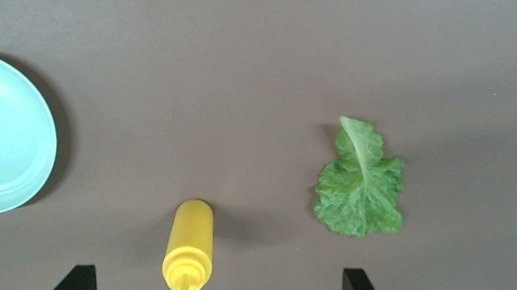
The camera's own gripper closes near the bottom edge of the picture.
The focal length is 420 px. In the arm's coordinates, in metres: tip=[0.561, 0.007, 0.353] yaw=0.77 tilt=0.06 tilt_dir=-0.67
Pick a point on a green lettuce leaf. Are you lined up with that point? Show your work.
Green lettuce leaf: pixel (359, 188)
Spot straight below the gripper: (236, 123)
Error right in the image ≈ 0.148 m
Error up in the image ≈ -0.080 m
Image right, in the arm's axes = (cos(yaw), sin(yaw)) = (cos(0.77), sin(0.77)) = (0.718, 0.696)
Image up, in the arm's axes = (-sin(yaw), cos(yaw)) = (-0.696, 0.718)
Move = error right · image right + error up · image up = 0.148 · (0.718, 0.696) + (-0.080) · (-0.696, 0.718) = (0.162, 0.046) m
New position = tip + move = (0.561, 0.007) + (0.162, 0.046) = (0.723, 0.053) m
Distance to move = √(0.162² + 0.046²) = 0.168 m
Lined up (within 0.02 m)? 0.168 ≥ 0.02, so no
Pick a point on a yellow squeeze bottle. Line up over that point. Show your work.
Yellow squeeze bottle: pixel (187, 266)
Spot straight below the gripper: (236, 123)
Error right in the image ≈ -0.046 m
Error up in the image ≈ -0.111 m
Image right, in the arm's axes = (cos(yaw), sin(yaw)) = (cos(0.77), sin(0.77)) = (0.718, 0.696)
Image up, in the arm's axes = (-sin(yaw), cos(yaw)) = (-0.696, 0.718)
Move = error right · image right + error up · image up = -0.046 · (0.718, 0.696) + (-0.111) · (-0.696, 0.718) = (0.044, -0.112) m
New position = tip + move = (0.561, 0.007) + (0.044, -0.112) = (0.605, -0.105) m
Distance to move = √(0.044² + (-0.112)²) = 0.120 m
Lined up to begin with (within 0.02 m)? 0.120 ≥ 0.02, so no
